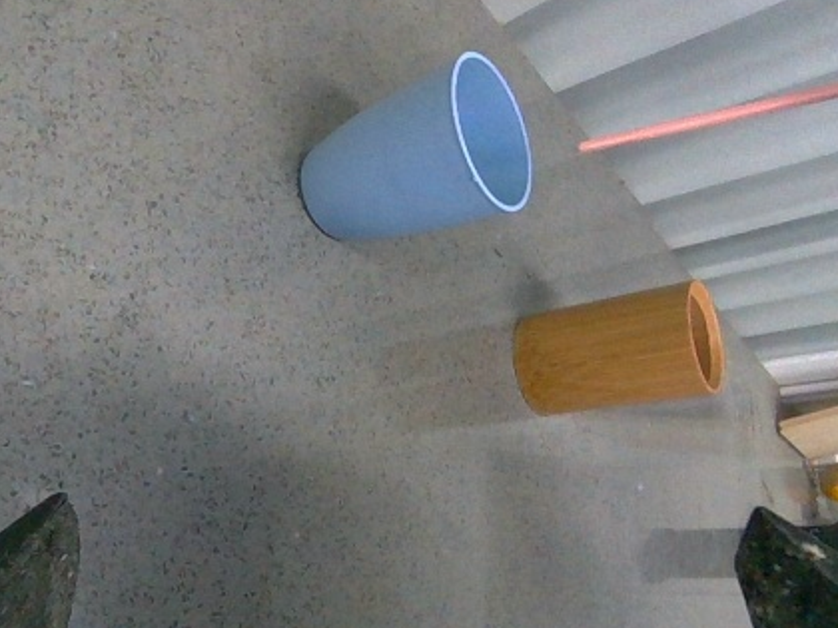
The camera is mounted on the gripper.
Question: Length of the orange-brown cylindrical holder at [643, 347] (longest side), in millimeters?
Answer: 145

